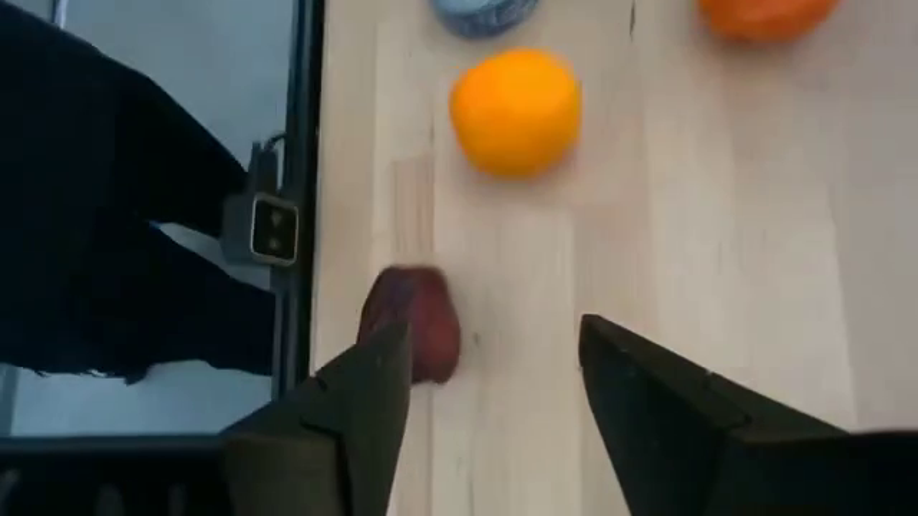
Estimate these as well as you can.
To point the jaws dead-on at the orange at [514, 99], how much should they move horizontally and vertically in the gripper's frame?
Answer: 0.8 inches right and 1.8 inches up, roughly.
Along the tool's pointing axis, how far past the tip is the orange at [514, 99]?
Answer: About 6.7 inches, forward only.
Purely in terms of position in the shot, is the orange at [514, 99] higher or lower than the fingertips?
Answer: In the shot, the orange at [514, 99] appears higher than the fingertips.
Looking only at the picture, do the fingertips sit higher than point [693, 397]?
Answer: Yes.
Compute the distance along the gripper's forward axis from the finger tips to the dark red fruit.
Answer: 6.0 inches.
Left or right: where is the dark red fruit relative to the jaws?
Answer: Left, that's it.
